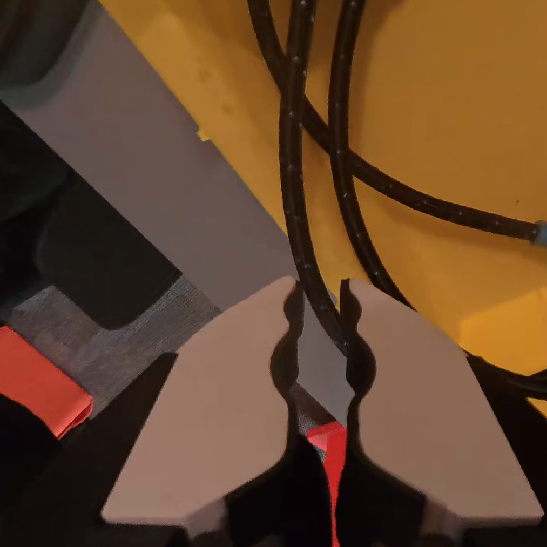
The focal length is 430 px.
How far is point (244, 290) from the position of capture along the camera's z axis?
239 millimetres

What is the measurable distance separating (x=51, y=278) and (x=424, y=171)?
331 mm

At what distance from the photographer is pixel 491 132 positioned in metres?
0.154

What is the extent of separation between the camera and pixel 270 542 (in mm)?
152

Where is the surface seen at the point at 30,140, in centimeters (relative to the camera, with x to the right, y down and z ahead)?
(-18.3, -9.9, 37.2)

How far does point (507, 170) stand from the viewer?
15.8cm

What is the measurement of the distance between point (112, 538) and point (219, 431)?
2.2 centimetres

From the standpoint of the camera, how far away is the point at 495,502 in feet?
0.195

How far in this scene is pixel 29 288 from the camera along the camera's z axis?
482 mm

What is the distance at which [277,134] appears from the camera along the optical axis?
0.486 feet

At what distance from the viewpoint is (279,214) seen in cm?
14.9

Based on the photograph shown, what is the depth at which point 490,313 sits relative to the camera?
0.187 meters

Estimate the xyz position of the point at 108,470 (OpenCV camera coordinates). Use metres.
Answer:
(-0.026, 0.032, 0.071)

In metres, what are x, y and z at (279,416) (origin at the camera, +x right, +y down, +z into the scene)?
(0.002, 0.027, 0.078)
